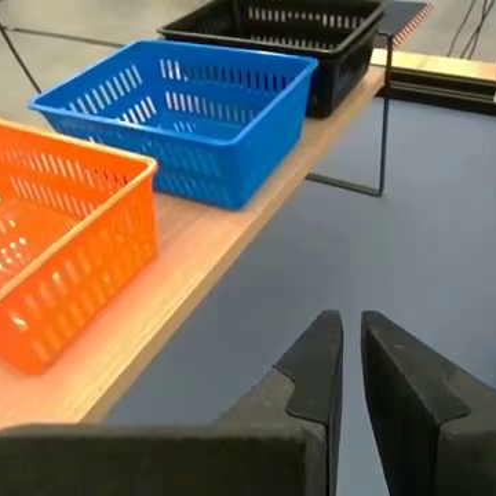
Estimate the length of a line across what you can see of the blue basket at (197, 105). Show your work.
True size ~ 15.3 cm
Edge pixels: (60, 85), (296, 139)
Apparent size = sqrt((296 - 60)**2 + (139 - 85)**2) = 242 px
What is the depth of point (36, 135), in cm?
24.3
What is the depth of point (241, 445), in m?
0.03
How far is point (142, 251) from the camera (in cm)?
23.7
